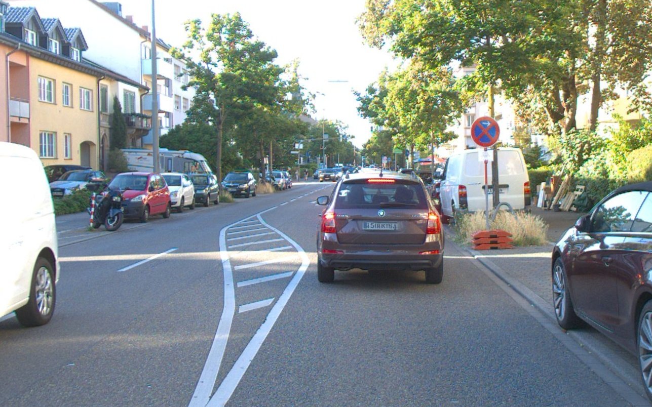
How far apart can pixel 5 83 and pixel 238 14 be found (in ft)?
40.6

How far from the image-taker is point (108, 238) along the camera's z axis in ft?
68.6

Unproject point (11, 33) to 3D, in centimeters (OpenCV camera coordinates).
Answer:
(-1753, -911, 4701)

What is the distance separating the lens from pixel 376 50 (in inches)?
923

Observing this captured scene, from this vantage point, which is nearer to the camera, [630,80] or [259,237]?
[259,237]

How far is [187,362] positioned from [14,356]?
5.00 feet

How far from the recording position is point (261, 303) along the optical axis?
376 inches

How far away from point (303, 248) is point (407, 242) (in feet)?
20.4

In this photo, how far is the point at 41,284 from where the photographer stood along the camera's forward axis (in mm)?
8424

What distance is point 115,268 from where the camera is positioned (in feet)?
45.1

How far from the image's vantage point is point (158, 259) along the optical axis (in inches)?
587

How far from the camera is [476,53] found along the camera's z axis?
1659cm

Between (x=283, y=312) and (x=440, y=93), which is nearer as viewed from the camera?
(x=283, y=312)

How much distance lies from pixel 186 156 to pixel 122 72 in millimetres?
13601

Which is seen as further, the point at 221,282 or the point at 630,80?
the point at 630,80

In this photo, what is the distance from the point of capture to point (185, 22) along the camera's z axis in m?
41.4

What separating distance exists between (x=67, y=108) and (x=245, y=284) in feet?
143

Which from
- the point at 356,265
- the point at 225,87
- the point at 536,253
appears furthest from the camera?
the point at 225,87

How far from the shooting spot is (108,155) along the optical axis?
196 feet

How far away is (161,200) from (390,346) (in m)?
21.6

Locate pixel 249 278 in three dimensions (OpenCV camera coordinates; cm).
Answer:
(-107, 101, 1166)

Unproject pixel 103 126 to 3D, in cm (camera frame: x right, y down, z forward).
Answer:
(-1542, -510, 5811)

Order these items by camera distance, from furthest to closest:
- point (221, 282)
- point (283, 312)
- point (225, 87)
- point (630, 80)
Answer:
point (225, 87), point (630, 80), point (221, 282), point (283, 312)
